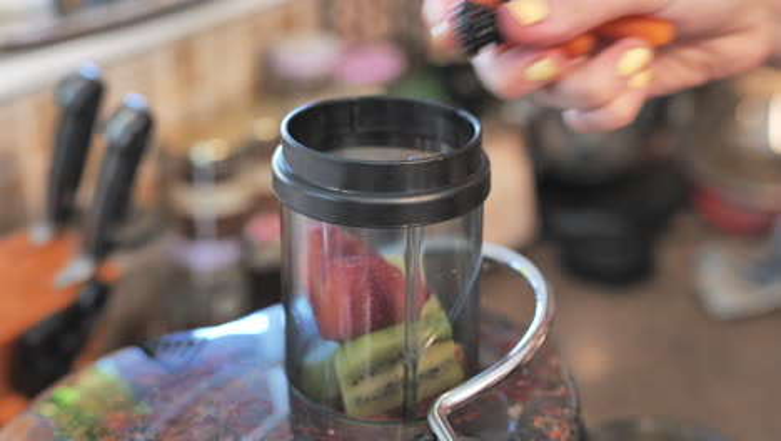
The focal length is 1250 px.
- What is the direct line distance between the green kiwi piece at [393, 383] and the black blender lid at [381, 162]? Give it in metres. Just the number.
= 0.100
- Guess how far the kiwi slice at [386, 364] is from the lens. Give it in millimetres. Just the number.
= 503
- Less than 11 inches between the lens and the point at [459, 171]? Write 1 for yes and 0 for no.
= 0
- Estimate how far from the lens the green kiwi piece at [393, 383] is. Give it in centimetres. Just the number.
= 50.7
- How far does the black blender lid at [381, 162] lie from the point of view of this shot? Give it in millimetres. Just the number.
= 458
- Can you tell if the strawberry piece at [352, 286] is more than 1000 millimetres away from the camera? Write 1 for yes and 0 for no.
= 0
